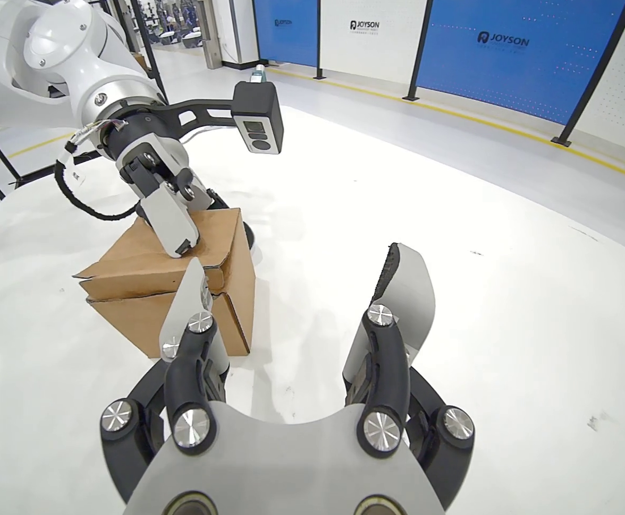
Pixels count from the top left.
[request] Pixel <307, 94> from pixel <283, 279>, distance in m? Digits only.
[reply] 2.916
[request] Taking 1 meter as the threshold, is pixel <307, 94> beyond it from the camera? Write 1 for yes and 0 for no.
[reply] 1
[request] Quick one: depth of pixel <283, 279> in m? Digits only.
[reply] 0.245
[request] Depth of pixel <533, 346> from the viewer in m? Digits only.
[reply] 0.199
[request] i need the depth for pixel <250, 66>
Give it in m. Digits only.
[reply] 3.377
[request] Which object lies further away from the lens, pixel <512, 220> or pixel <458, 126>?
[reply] pixel <458, 126>
